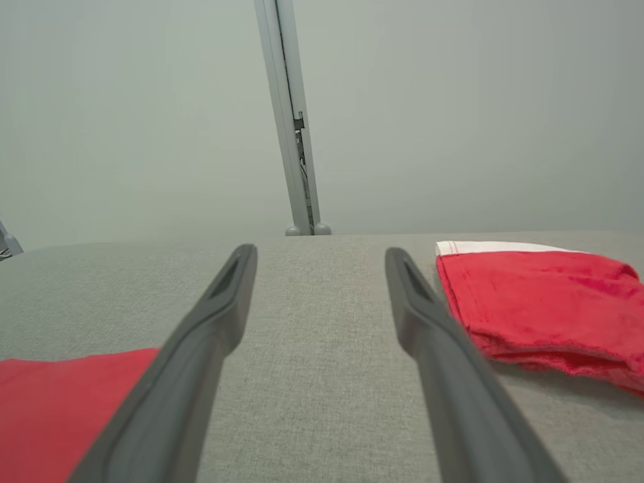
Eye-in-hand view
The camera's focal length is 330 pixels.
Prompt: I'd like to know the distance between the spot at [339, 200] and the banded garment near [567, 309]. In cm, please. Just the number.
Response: 57.9

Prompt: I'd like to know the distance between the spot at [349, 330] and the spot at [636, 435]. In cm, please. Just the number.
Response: 19.4

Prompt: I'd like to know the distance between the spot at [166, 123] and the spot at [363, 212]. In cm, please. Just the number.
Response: 49.8

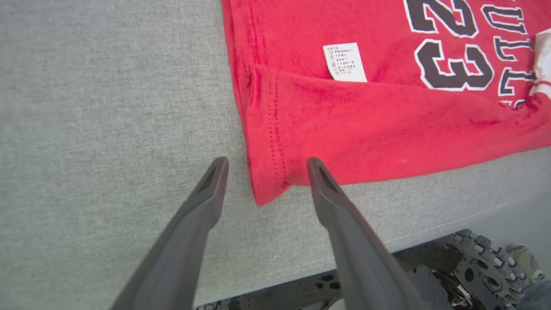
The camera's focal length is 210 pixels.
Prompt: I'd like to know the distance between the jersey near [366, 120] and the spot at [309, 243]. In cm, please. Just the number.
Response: 9.2

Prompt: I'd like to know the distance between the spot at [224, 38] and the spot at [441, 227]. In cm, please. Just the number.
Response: 21.5

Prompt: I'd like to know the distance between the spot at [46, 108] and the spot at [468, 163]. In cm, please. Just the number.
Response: 29.2

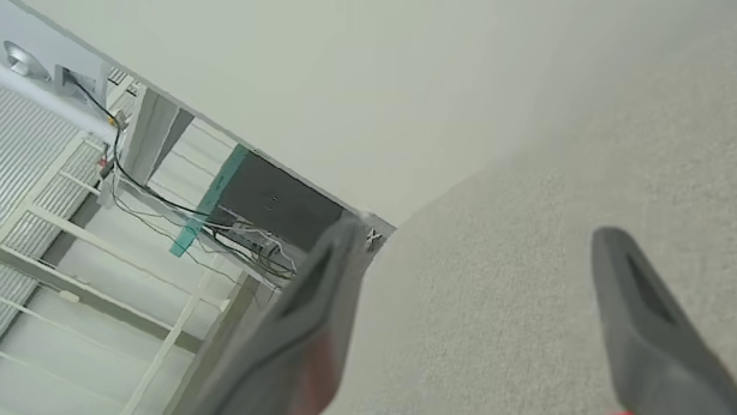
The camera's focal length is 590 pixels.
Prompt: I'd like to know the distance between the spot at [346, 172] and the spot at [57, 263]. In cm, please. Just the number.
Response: 260.6

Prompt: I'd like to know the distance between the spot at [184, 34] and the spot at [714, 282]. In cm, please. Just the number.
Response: 102.5

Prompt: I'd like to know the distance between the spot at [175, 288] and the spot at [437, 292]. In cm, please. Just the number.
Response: 320.5

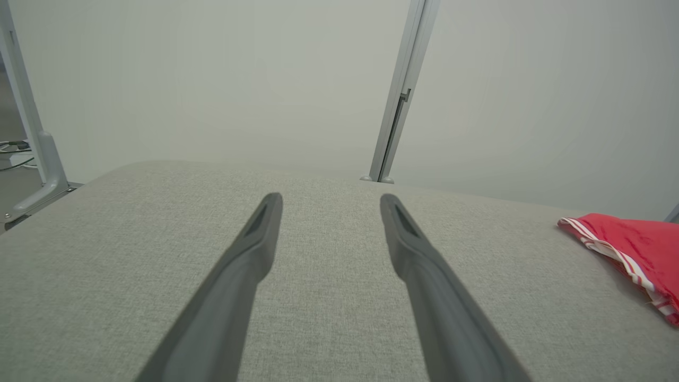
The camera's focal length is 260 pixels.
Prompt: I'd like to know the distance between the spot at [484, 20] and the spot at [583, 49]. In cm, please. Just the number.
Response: 28.1

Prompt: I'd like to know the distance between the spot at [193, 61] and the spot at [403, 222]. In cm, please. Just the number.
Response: 77.4

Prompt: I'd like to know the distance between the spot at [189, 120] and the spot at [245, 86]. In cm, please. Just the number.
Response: 20.3

